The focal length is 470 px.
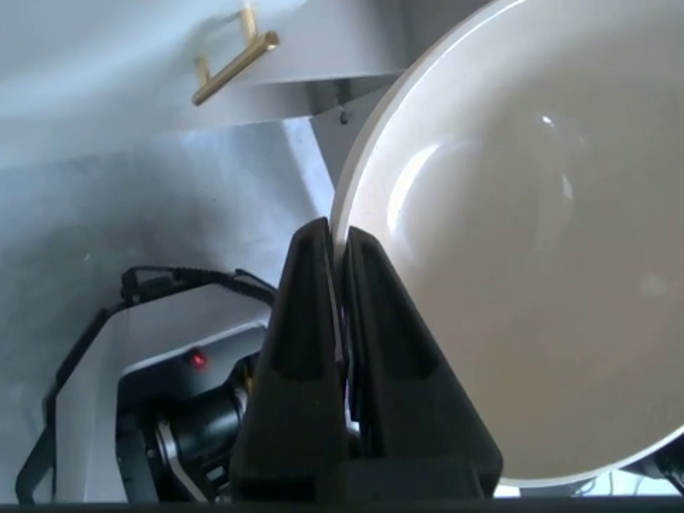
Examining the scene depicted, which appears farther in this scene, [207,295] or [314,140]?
[314,140]

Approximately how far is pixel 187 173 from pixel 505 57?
0.837 metres

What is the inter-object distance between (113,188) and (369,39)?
1.704ft

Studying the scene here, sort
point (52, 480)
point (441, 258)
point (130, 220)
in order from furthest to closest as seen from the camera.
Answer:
1. point (130, 220)
2. point (52, 480)
3. point (441, 258)

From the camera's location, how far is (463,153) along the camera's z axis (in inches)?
7.01

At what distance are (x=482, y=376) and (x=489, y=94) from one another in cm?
10.6

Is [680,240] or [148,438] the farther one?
[148,438]

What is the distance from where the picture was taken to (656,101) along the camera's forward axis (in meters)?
0.172

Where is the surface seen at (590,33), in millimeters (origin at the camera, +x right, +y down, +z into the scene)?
(79, -71, 156)

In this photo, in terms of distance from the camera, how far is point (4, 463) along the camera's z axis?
745 millimetres

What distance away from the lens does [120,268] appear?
0.836 meters

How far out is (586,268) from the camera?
19.9cm

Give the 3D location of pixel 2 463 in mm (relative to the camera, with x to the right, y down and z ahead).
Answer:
(-592, 362, 742)

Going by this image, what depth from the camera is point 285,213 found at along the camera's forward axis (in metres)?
1.049

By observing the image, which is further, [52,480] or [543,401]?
[52,480]

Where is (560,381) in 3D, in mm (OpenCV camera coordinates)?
(86, 50, 192)

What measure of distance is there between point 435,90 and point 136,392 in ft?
2.185

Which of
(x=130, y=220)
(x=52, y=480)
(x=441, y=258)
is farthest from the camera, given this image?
(x=130, y=220)

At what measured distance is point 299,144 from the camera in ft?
3.456

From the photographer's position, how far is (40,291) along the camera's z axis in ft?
2.484

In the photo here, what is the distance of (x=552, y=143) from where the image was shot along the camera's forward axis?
18.5 cm

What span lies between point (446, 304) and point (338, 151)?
31.27 inches

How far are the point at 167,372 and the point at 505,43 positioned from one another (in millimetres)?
677
